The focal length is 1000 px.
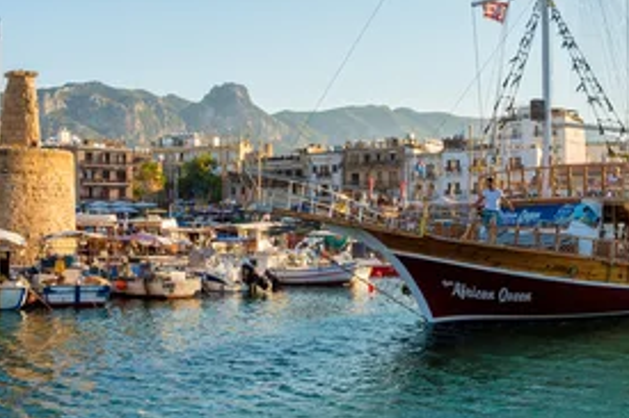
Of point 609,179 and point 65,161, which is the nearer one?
point 609,179

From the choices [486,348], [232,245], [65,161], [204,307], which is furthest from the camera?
[232,245]

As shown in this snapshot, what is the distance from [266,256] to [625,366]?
2832 cm

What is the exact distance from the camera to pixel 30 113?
50.4 meters

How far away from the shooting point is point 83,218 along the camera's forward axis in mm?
57086

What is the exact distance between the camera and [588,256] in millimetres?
29283

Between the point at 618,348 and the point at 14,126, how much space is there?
33.1 metres

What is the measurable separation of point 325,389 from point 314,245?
127 feet

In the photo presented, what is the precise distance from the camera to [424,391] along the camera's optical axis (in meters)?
20.9

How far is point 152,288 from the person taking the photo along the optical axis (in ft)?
136

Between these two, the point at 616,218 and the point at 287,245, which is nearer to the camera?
the point at 616,218

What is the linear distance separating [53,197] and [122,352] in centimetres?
2217

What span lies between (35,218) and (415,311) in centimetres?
1928

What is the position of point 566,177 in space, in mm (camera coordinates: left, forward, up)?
(-8415, 34025, 1101)

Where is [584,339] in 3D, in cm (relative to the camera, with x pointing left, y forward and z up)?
(-709, 2709, -341)

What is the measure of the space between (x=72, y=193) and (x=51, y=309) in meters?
12.9

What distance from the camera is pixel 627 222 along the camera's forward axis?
3152 cm

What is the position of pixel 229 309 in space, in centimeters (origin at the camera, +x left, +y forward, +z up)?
(330, 3897, -388)

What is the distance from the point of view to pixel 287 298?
4409cm

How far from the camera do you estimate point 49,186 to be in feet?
154

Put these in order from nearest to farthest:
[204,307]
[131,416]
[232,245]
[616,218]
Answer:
1. [131,416]
2. [616,218]
3. [204,307]
4. [232,245]

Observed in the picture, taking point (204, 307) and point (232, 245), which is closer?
point (204, 307)

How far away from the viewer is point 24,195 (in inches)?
1808
